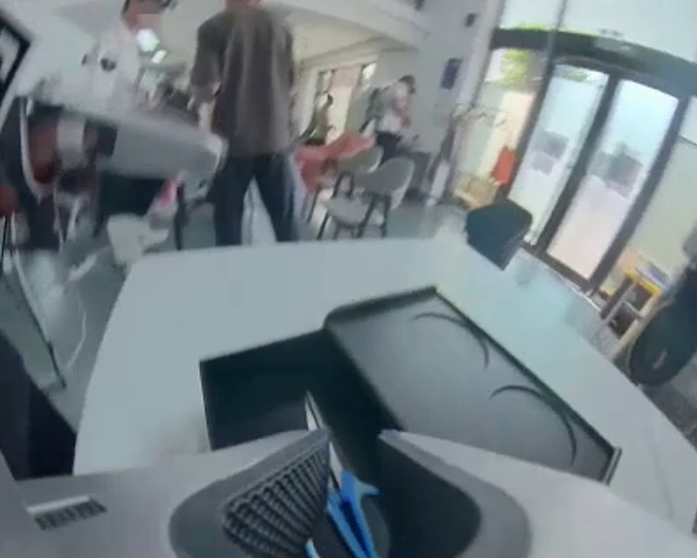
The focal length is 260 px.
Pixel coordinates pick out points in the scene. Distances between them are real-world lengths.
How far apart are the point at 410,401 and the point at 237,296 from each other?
0.274 metres

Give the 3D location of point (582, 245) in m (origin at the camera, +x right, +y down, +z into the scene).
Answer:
(2.591, -0.418, 2.343)

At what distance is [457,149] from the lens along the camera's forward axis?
11.117 feet

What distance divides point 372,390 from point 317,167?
2.420 metres

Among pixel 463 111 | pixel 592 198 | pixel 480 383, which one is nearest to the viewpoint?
pixel 480 383

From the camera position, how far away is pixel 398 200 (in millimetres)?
1560

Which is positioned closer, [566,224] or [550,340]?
[550,340]

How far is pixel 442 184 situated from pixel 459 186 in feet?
0.885

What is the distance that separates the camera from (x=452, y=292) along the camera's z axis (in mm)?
480

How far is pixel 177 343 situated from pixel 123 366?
0.217ft

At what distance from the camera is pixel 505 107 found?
272.2 cm

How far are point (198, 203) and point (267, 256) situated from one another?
7.358ft

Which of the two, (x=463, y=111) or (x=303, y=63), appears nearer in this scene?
(x=463, y=111)

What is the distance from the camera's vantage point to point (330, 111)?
4701 millimetres

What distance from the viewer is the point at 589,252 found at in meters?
2.281

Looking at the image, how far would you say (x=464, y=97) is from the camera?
3046 millimetres

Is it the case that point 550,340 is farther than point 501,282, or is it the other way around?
point 501,282

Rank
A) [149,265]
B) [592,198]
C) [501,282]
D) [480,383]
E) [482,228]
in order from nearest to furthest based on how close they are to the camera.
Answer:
[480,383], [149,265], [501,282], [482,228], [592,198]

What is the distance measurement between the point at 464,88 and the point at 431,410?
4141 mm

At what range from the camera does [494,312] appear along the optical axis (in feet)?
1.486

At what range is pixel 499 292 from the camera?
1.686 feet

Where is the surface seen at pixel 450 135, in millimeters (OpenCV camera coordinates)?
(1406, -2029, 3327)

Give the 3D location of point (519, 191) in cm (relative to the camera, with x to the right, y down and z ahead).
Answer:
(211.0, -112.6, 287.5)
